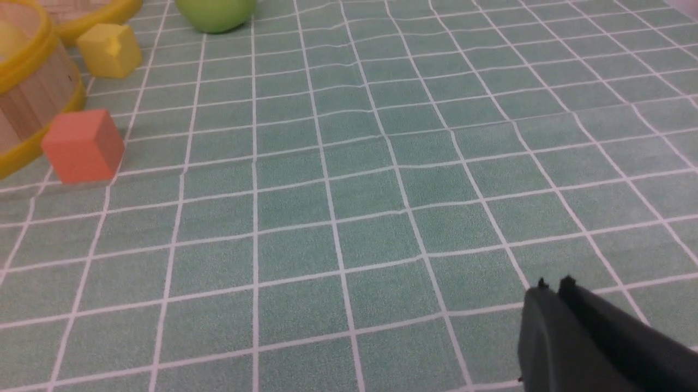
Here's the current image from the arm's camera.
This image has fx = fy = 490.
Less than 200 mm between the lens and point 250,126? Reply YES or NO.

NO.

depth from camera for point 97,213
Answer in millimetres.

Maybe 324 mm.

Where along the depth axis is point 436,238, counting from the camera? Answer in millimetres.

About 291 mm from the camera.

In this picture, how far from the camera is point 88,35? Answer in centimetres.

It's 44.1 cm away.

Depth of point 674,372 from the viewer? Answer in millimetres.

Looks like 78 mm.

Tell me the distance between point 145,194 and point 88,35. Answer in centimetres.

About 20.4 cm, straight-line.

